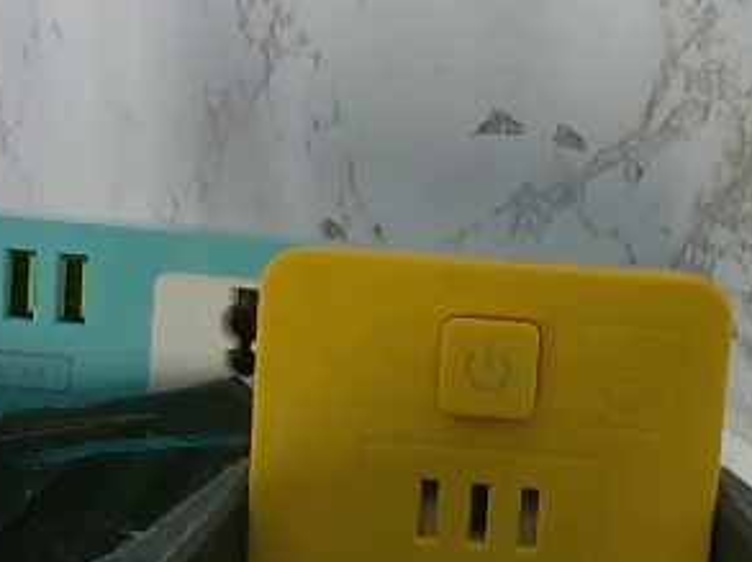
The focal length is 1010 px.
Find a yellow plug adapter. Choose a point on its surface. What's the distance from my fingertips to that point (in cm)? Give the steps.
Where the fingertips would meet: at (477, 489), depth ≈ 14.9 cm
Yellow plug adapter: at (486, 437), depth ≈ 12.3 cm
Forward = object depth − fingertip depth = 12.3 − 14.9 = -2.6 cm
Right of the fingertips ≈ 0.1 cm
Down from the fingertips ≈ -1.0 cm
Distance = √(forward² + right² + down²) = √((-2.6)² + 0.1² + (-1.0)²) = 2.8 cm
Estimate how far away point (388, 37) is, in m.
0.26
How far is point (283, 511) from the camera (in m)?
0.12
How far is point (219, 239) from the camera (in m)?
0.18
